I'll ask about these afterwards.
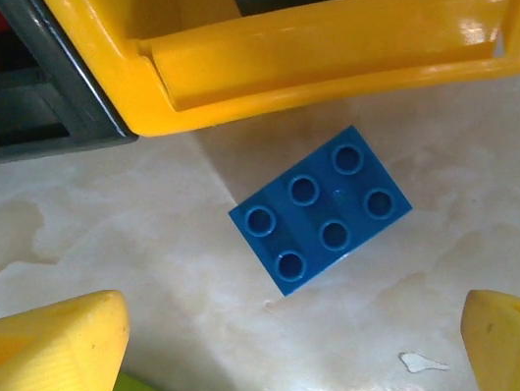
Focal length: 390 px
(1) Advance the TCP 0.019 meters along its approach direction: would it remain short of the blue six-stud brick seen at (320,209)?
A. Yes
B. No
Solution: A
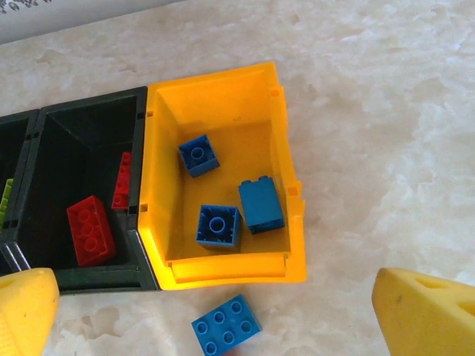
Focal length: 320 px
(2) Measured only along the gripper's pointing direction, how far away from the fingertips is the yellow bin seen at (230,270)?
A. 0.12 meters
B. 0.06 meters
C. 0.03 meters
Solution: A
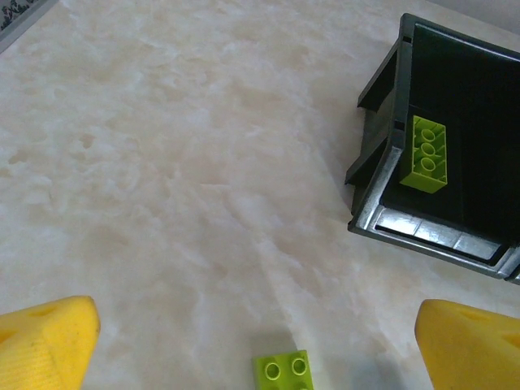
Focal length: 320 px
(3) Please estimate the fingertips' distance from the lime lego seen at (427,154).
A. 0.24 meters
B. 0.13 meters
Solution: A
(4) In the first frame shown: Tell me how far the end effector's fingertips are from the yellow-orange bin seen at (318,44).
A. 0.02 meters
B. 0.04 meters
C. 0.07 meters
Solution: C
